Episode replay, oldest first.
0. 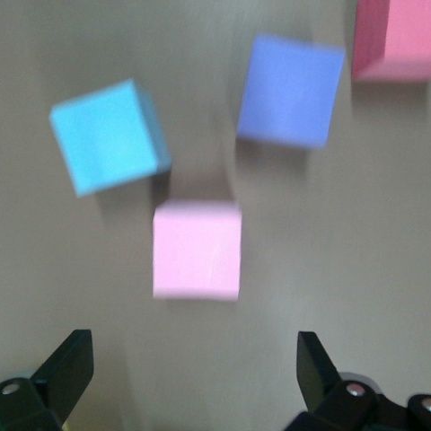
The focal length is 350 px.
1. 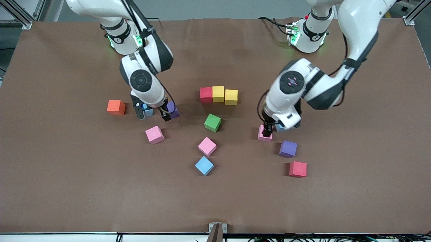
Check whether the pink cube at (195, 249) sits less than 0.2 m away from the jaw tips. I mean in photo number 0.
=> Yes.
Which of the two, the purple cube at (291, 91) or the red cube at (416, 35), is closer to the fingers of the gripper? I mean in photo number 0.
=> The purple cube is nearest.
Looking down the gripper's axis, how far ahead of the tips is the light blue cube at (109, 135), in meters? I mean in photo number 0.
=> I'd say 0.082 m.
